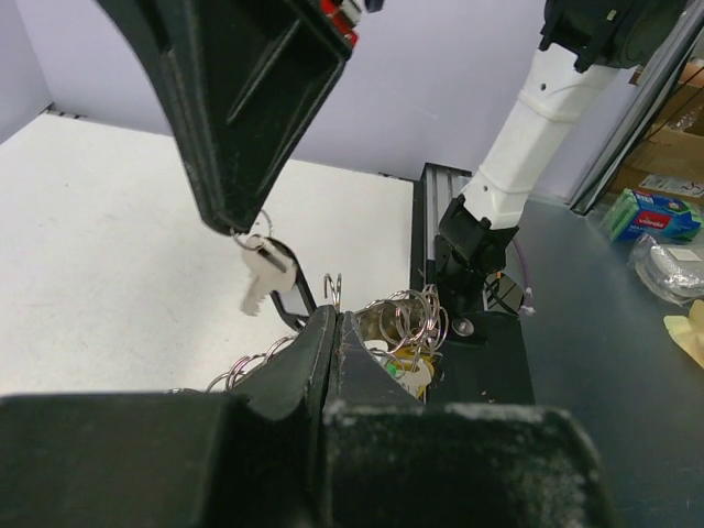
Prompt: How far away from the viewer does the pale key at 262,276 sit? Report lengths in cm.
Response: 17.0

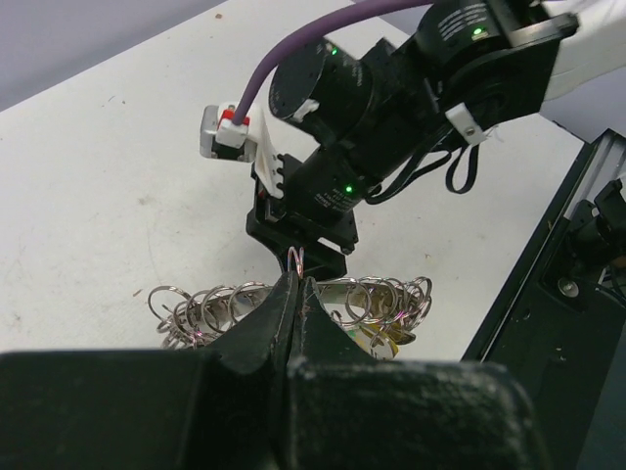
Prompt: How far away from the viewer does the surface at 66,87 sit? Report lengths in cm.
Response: 58.0

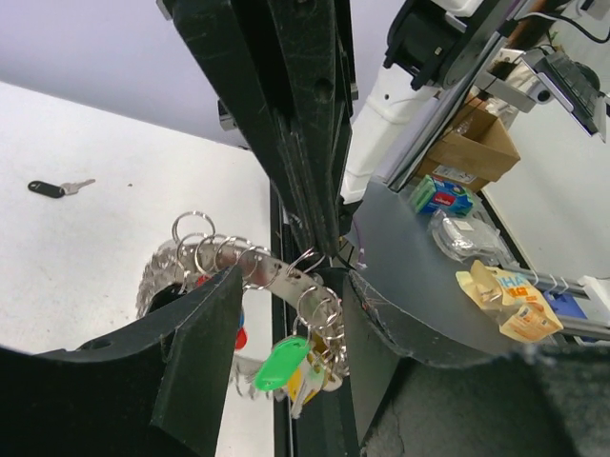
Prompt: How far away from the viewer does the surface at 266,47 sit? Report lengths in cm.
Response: 14.2

